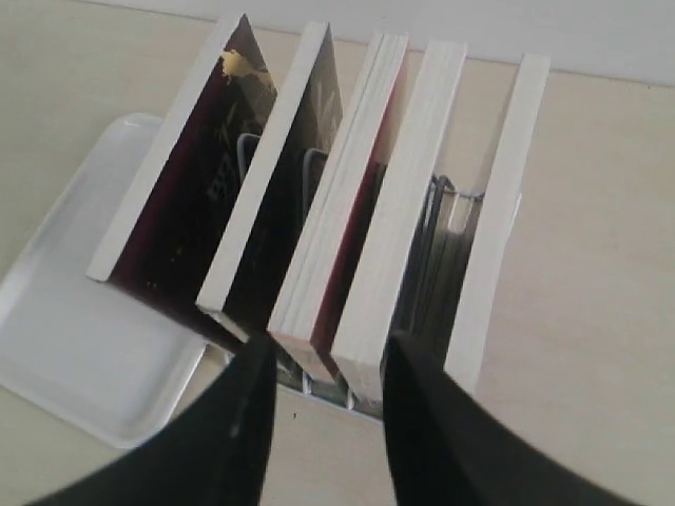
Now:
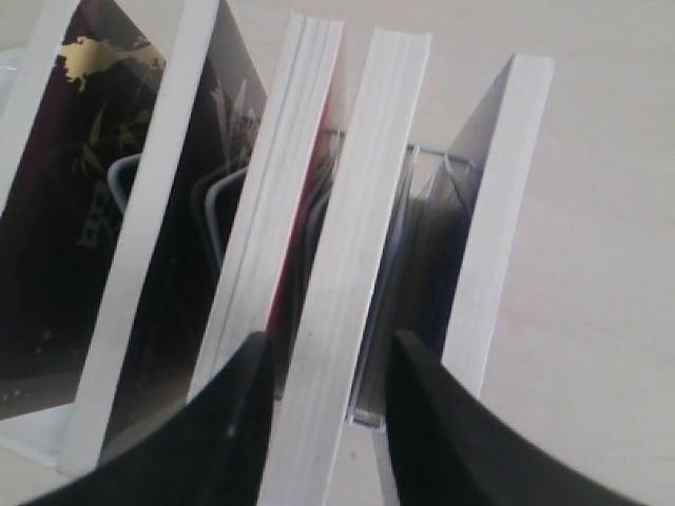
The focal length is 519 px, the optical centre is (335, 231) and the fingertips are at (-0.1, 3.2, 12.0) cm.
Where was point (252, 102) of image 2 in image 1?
[335, 111]
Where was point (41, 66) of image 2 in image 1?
[209, 60]
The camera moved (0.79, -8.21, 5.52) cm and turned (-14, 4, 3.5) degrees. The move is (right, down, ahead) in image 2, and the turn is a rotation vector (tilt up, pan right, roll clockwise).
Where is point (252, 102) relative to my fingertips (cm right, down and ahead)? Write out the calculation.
Match in image 1: (335, 111)
Lens distortion: small
Without the rotation = (335, 111) rotated by (14, -4, -3.5) degrees = (285, -33)
Shift in y = -33 - 102 = -135 px
Pixels from centre = -33 - 231 = -264 px
Depth = (focal length * move down - pixels from centre * move ahead) / shift = (519 * (-8.21) - (-264) * 5.52) / (-135) = (-4260.99 - (-1457.28)) / (-135) = -2803.71 / (-135) = 20.8 cm
Right of the camera = (x - centre x) * depth / focal length = (252 - 335) * 20.8 / 519 = -3.3 cm
Down from the camera = (y - centre y) * depth / focal length = (102 - 231) * 20.8 / 519 = -5.2 cm
From the fingertips = (right, down, depth) - fingertips = (-3.3, -5.2, 20.8) - (-0.1, 3.2, 12.0) = (-3.2, -8.4, 8.8) cm
Is that point where the fingertips would close? no
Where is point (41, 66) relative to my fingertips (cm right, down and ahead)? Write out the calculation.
Match in image 1: (209, 60)
Lens distortion: small
Without the rotation = (209, 60) rotated by (14, -4, -3.5) degrees = (136, -91)
Shift in y = -91 - 66 = -157 px
Pixels from centre = -91 - 231 = -322 px
Depth = (focal length * move down - pixels from centre * move ahead) / shift = (519 * (-8.21) - (-322) * 5.52) / (-157) = (-4260.99 - (-1777.44)) / (-157) = -2483.55 / (-157) = 15.8 cm
Right of the camera: about -8.8 cm
Down from the camera: about -4.9 cm
From the fingertips = (right, down, depth) - fingertips = (-8.8, -4.9, 15.8) - (-0.1, 3.2, 12.0) = (-8.7, -8.1, 3.8) cm
Is that point where the fingertips would close? no
